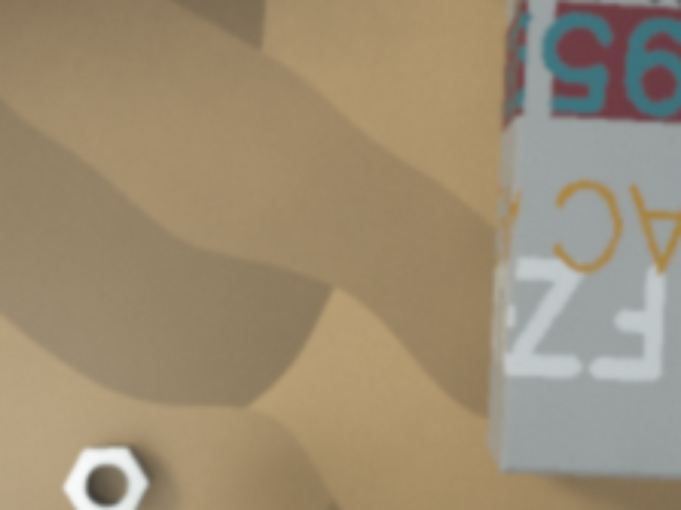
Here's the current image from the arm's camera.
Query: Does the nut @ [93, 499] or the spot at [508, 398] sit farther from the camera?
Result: the nut @ [93, 499]
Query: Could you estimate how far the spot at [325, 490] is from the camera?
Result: 19 centimetres
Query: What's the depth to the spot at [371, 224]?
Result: 19 centimetres
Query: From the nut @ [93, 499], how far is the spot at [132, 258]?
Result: 3 centimetres
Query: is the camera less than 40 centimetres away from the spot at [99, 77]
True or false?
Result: true
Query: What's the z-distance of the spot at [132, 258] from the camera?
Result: 19 centimetres
